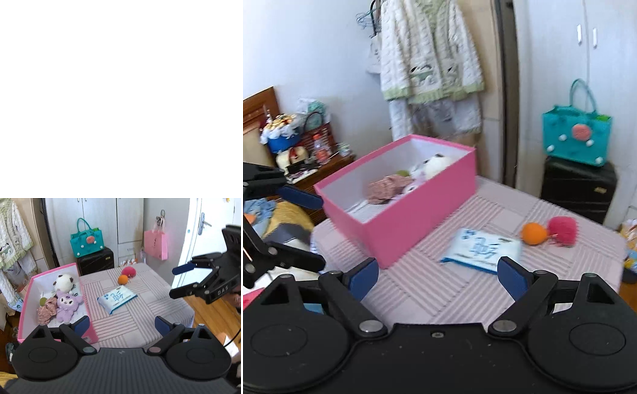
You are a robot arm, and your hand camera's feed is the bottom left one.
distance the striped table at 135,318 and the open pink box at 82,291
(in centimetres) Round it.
19

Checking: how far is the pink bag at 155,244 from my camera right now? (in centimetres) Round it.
103

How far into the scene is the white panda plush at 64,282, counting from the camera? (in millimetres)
372

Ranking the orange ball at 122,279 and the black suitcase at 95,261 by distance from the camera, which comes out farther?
black suitcase

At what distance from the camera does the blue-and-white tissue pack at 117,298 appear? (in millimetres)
406

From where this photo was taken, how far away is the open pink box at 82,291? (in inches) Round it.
12

